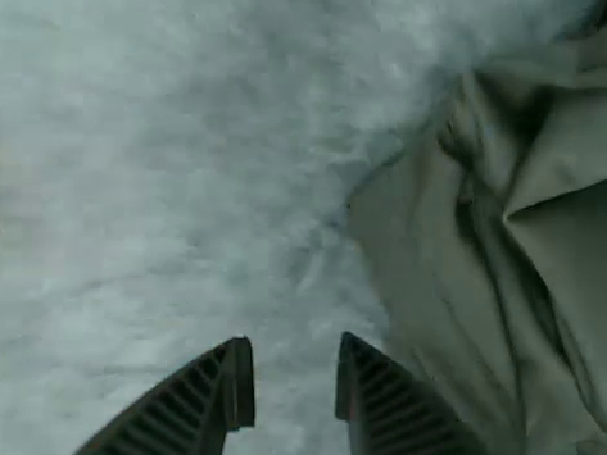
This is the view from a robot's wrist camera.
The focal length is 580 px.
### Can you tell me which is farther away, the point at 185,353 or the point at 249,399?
the point at 185,353

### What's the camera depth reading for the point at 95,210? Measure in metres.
~0.218 meters

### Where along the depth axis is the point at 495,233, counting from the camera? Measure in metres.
~0.192 meters

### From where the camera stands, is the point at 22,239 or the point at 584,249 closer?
the point at 584,249

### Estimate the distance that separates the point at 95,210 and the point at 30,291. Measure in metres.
~0.040 meters

